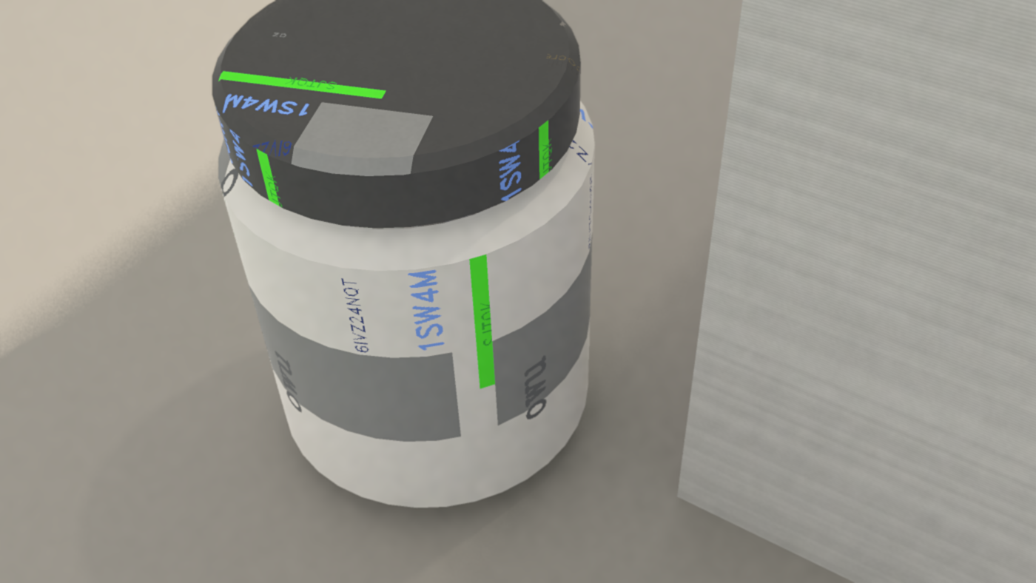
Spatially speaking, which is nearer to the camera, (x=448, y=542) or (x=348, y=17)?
(x=348, y=17)

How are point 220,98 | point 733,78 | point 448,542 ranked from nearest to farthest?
point 733,78 → point 220,98 → point 448,542

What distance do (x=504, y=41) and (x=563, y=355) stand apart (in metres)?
0.06

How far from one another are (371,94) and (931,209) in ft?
0.30

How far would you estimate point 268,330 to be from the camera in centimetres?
21.3

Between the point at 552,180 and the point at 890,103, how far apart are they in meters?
0.06

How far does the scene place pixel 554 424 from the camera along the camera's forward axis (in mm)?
232

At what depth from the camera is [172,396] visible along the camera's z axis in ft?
0.86

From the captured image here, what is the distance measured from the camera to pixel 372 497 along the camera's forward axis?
0.762 ft

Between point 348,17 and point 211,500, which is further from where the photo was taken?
point 211,500

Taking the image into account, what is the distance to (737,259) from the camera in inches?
7.26

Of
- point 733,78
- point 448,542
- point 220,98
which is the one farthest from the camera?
point 448,542

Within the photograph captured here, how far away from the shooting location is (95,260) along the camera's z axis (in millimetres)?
299

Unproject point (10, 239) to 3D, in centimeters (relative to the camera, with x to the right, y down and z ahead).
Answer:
(-14.3, -1.5, 30.6)

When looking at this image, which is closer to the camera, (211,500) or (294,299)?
(294,299)

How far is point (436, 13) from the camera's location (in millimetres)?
202

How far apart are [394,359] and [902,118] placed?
9.6 cm

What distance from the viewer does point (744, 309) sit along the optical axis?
191 millimetres

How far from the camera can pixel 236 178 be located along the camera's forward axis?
0.642 ft

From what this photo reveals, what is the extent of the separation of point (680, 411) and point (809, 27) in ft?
0.41

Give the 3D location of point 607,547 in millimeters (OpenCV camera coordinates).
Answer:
(19, 54, 230)

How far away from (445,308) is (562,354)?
3.8 centimetres

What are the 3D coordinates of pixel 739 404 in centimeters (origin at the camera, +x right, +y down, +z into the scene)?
(4.2, 2.2, 20.8)
